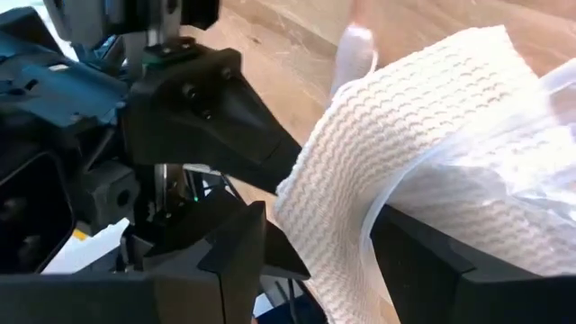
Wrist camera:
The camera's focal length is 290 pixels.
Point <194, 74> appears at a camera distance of 4.0 inches.
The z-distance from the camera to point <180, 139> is 4.0 inches.
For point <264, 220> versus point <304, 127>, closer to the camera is point <264, 220>.
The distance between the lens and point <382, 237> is 3.7 inches.
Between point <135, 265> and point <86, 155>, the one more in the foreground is point <86, 155>.
